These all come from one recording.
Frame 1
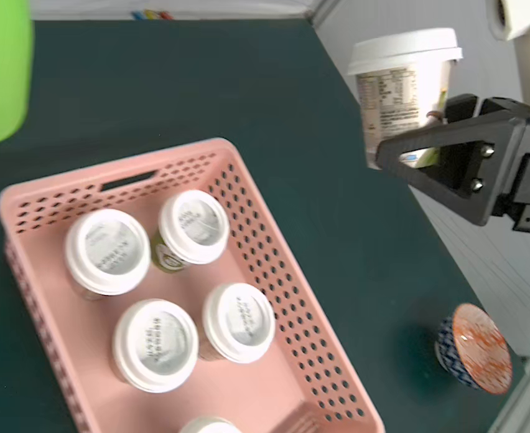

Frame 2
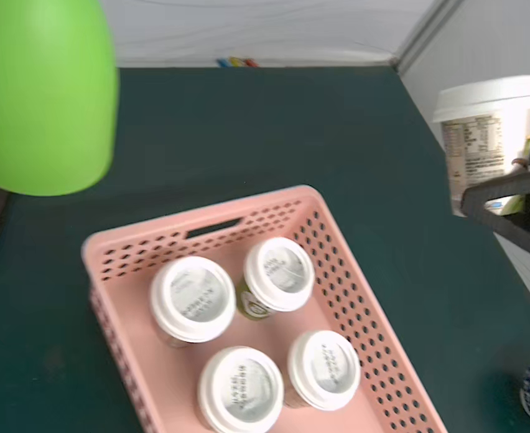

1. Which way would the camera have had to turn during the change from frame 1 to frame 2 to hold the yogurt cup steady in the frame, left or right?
right
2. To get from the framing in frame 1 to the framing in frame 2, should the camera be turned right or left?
left
